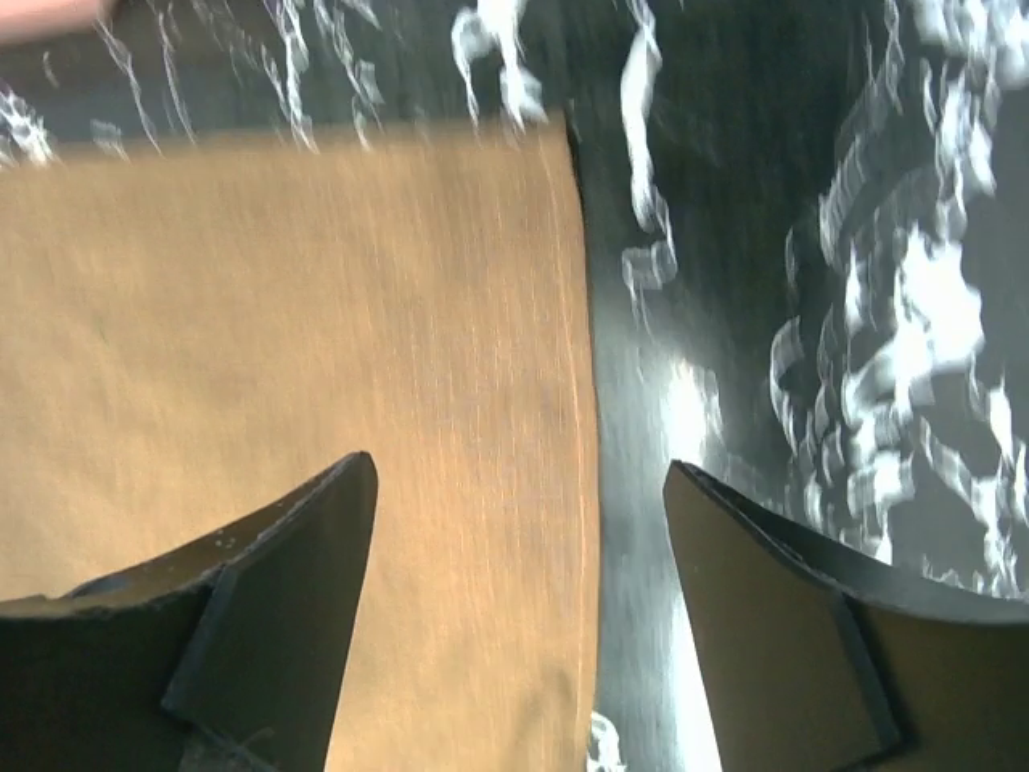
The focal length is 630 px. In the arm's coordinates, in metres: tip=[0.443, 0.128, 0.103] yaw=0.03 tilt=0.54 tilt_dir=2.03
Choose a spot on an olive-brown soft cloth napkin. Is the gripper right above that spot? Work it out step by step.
Olive-brown soft cloth napkin: pixel (233, 314)
Going straight down, the gripper lands at: (577, 353)
Gap right in the picture ≈ -0.143 m
Gap up in the picture ≈ 0.007 m
Picture right, in the arm's axes = (cos(yaw), sin(yaw)) = (cos(0.03), sin(0.03)) = (1.000, 0.030)
Picture up, in the arm's axes = (-sin(yaw), cos(yaw)) = (-0.030, 1.000)
Move = gap right * picture right + gap up * picture up = -0.143 * (1.000, 0.030) + 0.007 * (-0.030, 1.000) = (-0.143, 0.003) m
New position = tip + move = (0.443, 0.128) + (-0.143, 0.003) = (0.300, 0.131) m
Length of the move = sqrt((-0.143)^2 + 0.003^2) = 0.143 m
Lined up (within 0.02 m)? 0.143 >= 0.02, so no
